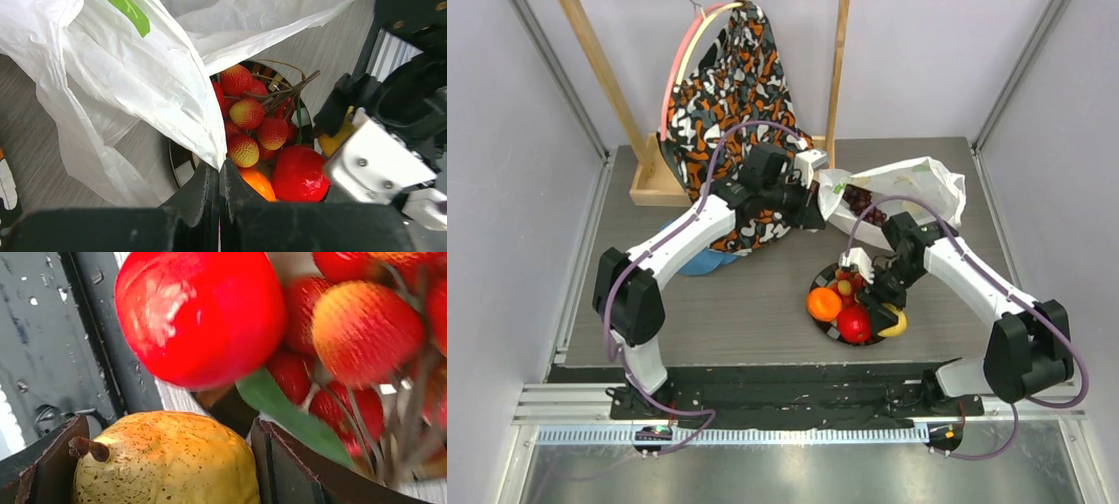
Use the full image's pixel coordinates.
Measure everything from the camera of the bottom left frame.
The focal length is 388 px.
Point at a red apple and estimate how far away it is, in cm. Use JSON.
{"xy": [200, 296], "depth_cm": 14.8}
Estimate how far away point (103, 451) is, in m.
0.117
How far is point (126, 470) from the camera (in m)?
0.115
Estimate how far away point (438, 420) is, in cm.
15.6
